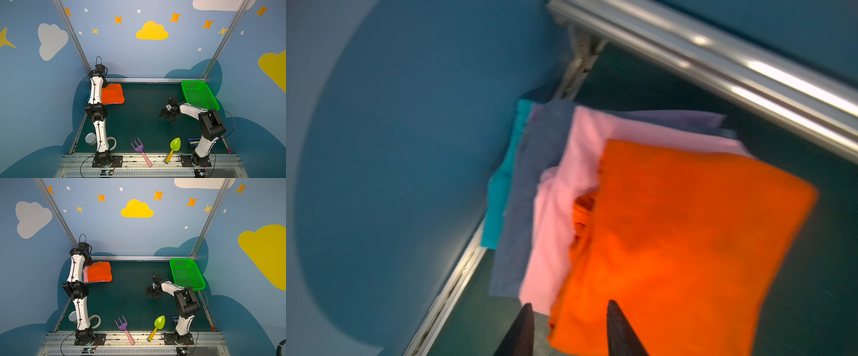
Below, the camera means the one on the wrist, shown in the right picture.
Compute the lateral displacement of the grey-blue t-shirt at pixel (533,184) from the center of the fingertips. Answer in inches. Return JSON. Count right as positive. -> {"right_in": -1.5}
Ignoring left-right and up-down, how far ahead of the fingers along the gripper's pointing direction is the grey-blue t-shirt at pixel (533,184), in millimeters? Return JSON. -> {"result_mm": 135}
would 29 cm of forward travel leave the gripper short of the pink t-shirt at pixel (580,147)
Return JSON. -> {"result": false}
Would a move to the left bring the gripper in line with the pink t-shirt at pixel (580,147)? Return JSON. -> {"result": false}
